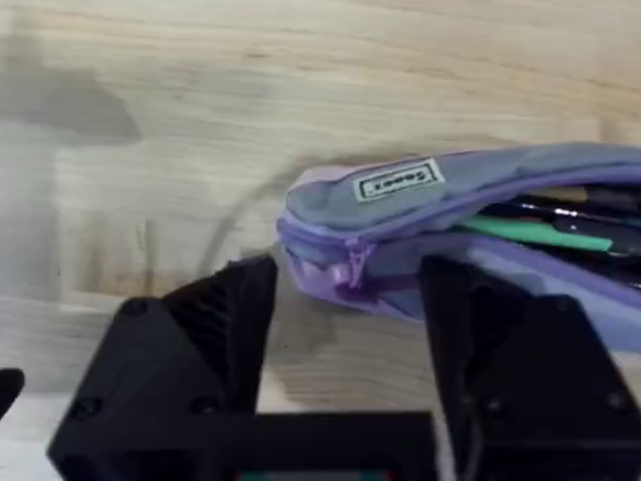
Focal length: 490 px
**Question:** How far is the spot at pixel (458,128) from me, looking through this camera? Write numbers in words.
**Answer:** two hundred seventy-one millimetres

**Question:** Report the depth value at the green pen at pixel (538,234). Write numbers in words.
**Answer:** two hundred thirty-two millimetres

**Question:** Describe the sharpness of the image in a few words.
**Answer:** Slightly blurry and soft.

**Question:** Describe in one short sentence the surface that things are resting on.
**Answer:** It is a light surface with a wood-grain pattern.

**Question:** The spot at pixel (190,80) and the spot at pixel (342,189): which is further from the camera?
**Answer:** the spot at pixel (190,80)

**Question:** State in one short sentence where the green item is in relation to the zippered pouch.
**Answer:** The green item is inside the open zippered pouch.

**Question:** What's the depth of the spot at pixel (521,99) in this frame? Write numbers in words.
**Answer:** two hundred sixty-nine millimetres

